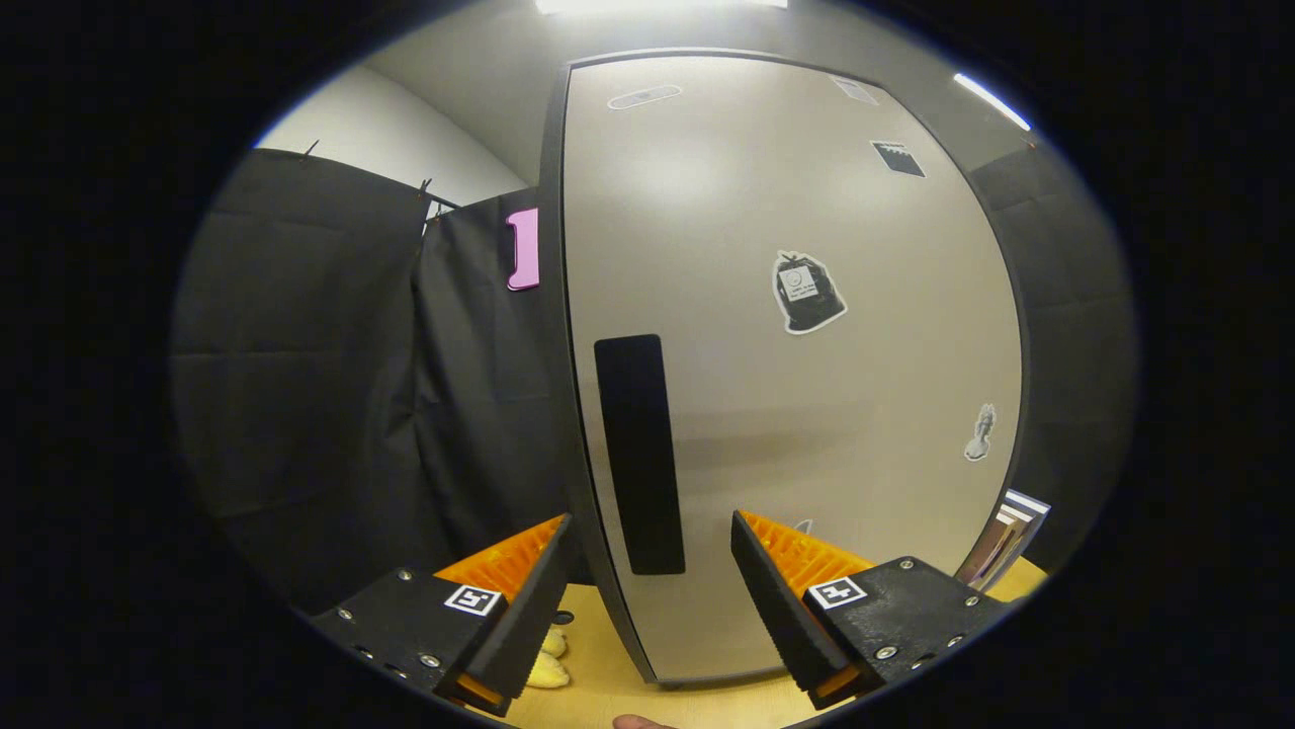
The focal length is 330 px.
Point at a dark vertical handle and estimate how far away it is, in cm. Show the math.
Pixel: (627, 355)
Endpoints: (609, 460), (672, 452)
Apparent size = √((672 - 609)² + (460 - 452)²) = 64 px
True size ≈ 3.6 cm
Distance = focal length × true size / apparent size = 330 × 3.6 / 64 = 18.6 cm
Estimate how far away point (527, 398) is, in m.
0.925
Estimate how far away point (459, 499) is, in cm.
87.2
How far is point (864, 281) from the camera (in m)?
0.170
